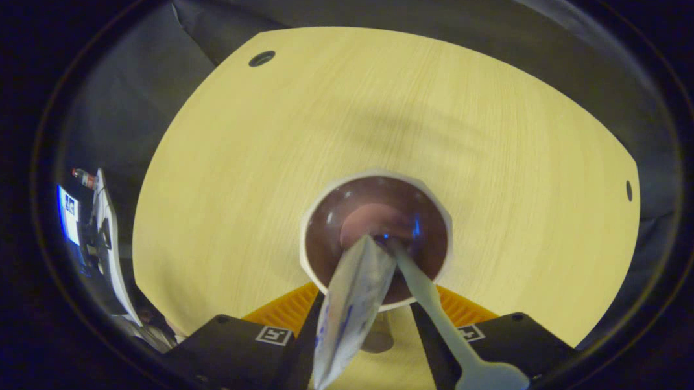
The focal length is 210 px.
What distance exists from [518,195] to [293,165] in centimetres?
25.2

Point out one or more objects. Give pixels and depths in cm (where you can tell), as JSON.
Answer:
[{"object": "toothpaste", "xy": [353, 313]}, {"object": "toothbrush", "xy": [434, 307]}, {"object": "tabletop", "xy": [483, 148], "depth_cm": 19.2}]

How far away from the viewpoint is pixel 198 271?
0.673ft

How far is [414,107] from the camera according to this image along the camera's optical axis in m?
0.214

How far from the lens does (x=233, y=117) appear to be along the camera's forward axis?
24.8 cm

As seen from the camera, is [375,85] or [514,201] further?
[375,85]

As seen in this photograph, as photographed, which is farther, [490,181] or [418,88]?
[418,88]

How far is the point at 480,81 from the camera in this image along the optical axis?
0.694 ft

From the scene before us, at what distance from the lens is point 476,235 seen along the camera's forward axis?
17.5cm

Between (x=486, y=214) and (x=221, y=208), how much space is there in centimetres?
29.4

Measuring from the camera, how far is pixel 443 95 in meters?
0.213

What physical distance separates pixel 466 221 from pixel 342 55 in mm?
307

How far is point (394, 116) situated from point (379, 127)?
2.5 cm

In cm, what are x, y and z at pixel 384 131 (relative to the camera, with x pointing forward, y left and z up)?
(21.1, -4.0, 7.8)

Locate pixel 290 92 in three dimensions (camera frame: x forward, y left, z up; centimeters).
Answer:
(24.2, 7.9, 15.5)

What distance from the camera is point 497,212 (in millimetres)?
175

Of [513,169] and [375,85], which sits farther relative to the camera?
[375,85]

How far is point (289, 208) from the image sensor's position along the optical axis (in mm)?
205
